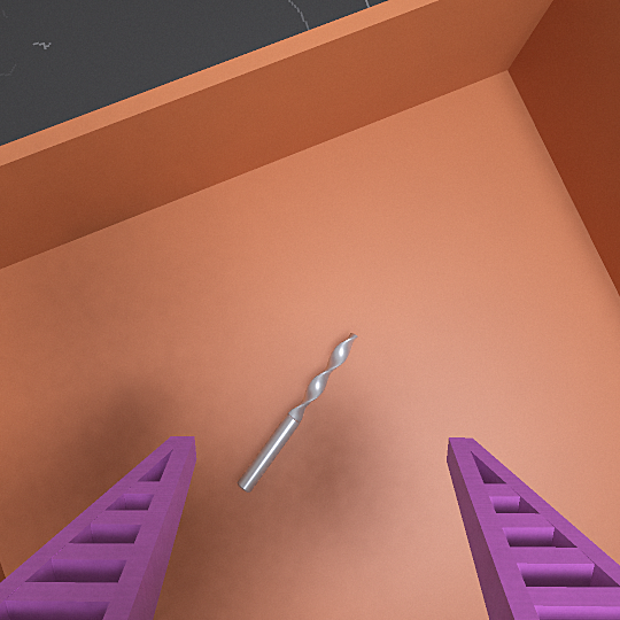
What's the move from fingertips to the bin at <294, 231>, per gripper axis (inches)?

Left by 0.4 in, then up by 0.6 in, then forward by 4.4 in

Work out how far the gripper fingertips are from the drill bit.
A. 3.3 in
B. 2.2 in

A. 3.3 in

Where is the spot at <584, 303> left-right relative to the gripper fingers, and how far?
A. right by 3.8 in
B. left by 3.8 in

A. right by 3.8 in

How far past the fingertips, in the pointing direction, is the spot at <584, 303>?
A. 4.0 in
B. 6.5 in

A. 4.0 in

